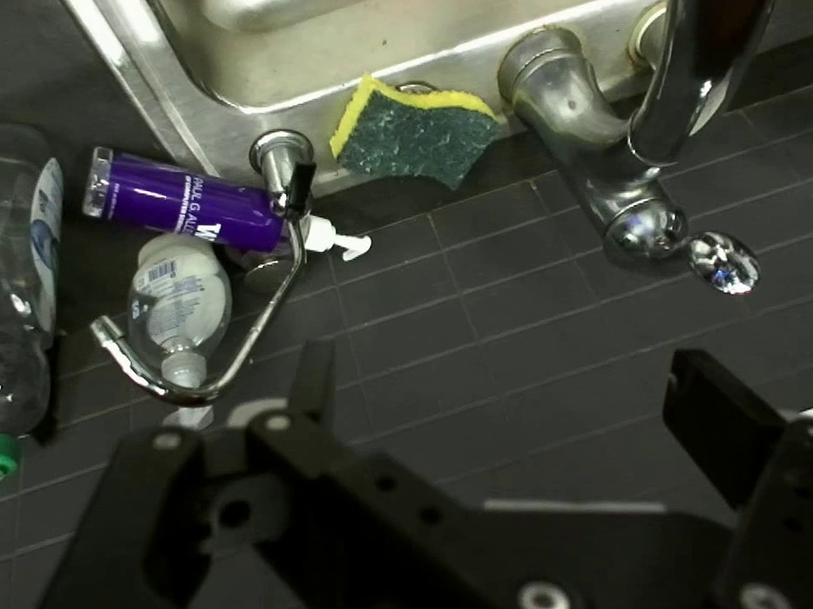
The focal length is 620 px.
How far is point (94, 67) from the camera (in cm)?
39.4
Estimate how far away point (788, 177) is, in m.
0.533
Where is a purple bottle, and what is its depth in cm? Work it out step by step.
Position in the image: (147, 193)
Edges: (88, 180), (283, 222)
Size in pixels = √((283 − 88)² + (222 − 180)²) = 199 px
True size ≈ 13.1 cm
Depth = focal length × true size / size in pixels = 620 × 13.1 / 199 = 40.8 cm
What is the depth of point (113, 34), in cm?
36.8
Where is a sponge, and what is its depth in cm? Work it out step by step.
Position in the image: (411, 134)
Edges: (341, 120), (487, 146)
Size in pixels = √((487 − 341)² + (146 − 120)²) = 148 px
True size ≈ 11.2 cm
Depth = focal length × true size / size in pixels = 620 × 11.2 / 148 = 46.9 cm
